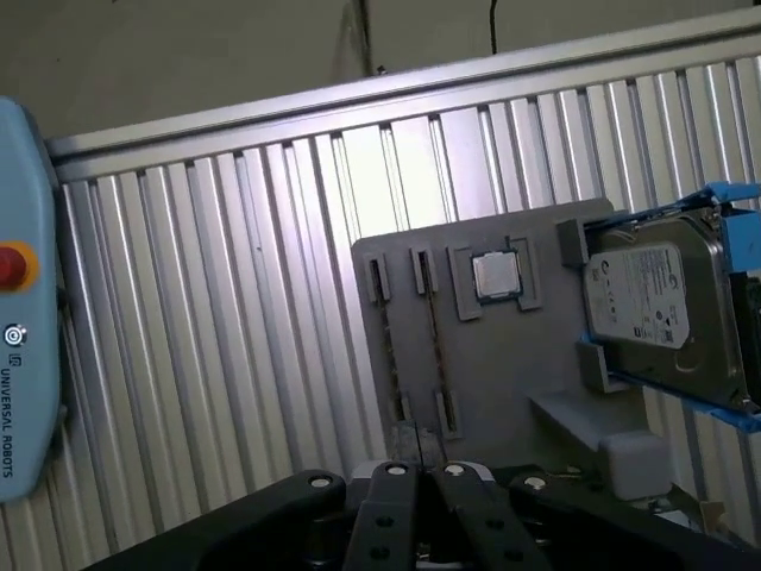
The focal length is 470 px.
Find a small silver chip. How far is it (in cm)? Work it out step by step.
Pixel: (495, 268)
Endpoints: (474, 278), (519, 272)
Size in the image = √((519 - 474)² + (278 - 272)²) = 45 px
Real size ≈ 3.4 cm
Depth = focal length · real size / size in the image = 470 · 3.4 / 45 = 35.5 cm
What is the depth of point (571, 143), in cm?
36.6
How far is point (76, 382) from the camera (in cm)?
37.3
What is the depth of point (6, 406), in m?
0.336
